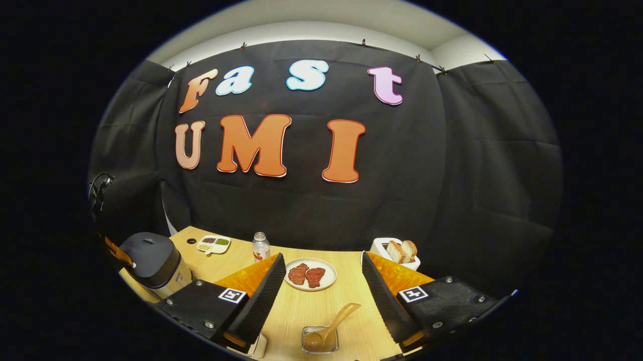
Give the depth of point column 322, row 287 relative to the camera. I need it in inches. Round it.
17 inches
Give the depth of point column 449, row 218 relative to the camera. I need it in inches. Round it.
23 inches
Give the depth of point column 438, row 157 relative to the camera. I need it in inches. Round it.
26 inches
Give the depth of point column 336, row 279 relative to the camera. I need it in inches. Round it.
20 inches
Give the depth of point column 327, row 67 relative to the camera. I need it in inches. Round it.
23 inches
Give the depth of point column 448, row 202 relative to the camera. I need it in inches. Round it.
24 inches
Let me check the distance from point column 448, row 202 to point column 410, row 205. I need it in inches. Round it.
8 inches
